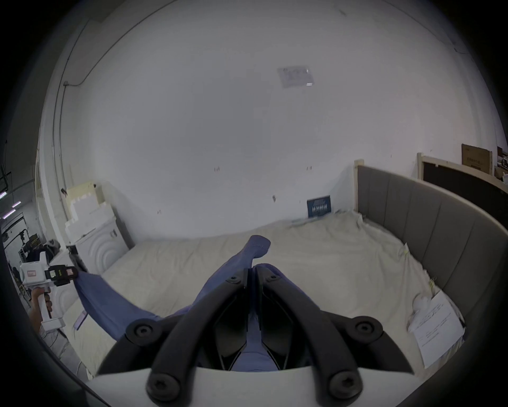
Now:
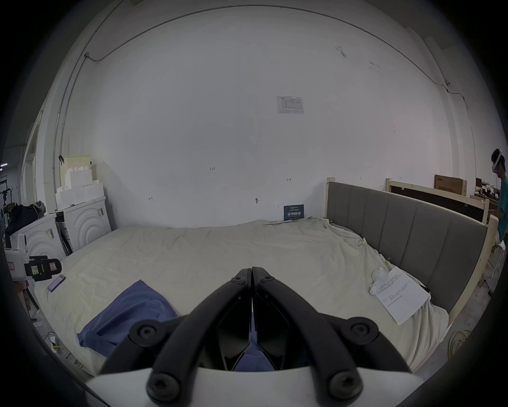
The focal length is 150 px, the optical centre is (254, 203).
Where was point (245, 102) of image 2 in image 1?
[240, 85]
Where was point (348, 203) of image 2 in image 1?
[385, 196]
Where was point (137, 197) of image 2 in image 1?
[146, 213]
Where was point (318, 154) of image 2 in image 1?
[340, 133]
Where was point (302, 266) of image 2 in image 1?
[333, 295]
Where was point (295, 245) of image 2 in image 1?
[324, 260]
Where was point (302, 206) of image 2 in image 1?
[328, 198]
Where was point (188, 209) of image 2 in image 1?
[199, 218]
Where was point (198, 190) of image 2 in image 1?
[206, 197]
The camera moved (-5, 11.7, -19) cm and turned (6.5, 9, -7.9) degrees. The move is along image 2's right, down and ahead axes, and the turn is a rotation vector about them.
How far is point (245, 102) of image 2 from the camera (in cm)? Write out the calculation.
In image 1: (240, 85)
Lens distortion: too large to triangulate
Estimated depth: about 105.7 cm
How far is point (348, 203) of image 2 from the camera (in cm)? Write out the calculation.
In image 1: (385, 196)
Lens distortion: too large to triangulate
Estimated depth: about 82.8 cm
